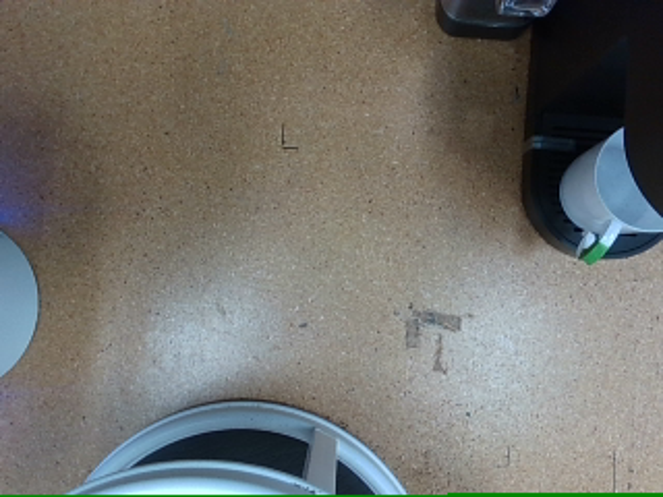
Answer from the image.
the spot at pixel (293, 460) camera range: 46.0 centimetres
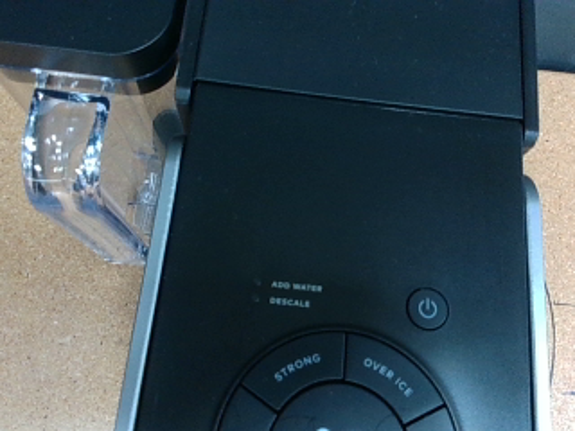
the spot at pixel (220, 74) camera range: 17.9 centimetres
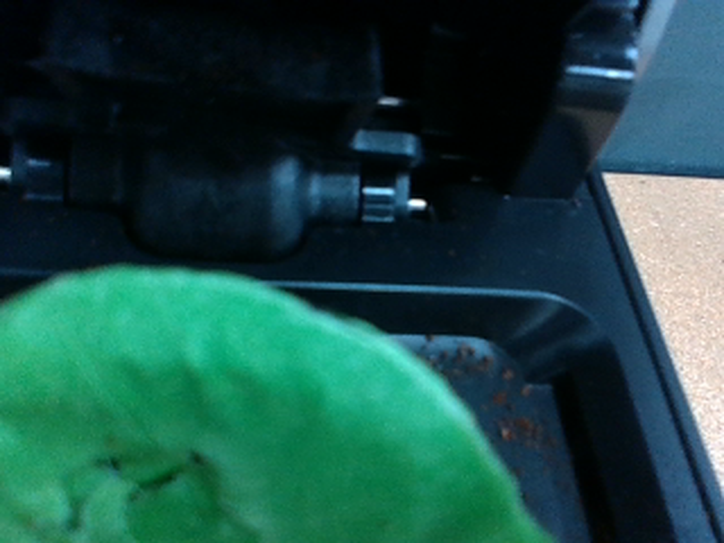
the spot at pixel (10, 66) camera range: 9.9 centimetres
